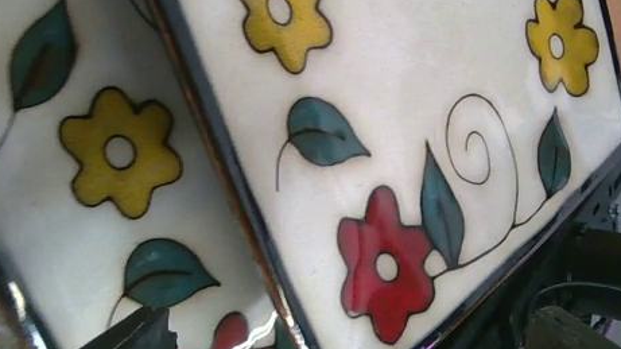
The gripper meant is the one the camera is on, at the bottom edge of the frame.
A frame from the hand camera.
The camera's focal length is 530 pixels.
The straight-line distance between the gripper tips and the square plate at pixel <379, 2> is 11.3 cm.
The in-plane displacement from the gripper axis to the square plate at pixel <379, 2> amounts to 0.9 cm right and 4.3 cm up.
